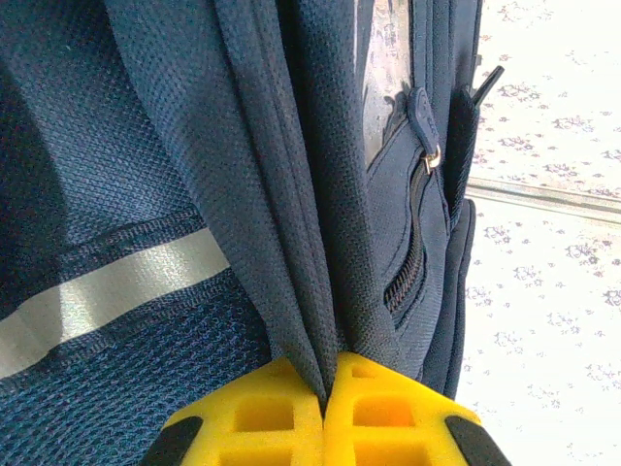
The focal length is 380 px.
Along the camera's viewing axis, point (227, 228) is 0.064 meters out.
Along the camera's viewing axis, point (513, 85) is 0.446 meters out.
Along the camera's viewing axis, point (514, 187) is 0.658 meters out.
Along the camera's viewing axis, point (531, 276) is 0.619 meters out.
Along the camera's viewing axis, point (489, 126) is 0.537 meters out.
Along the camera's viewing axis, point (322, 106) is 0.071 meters out.
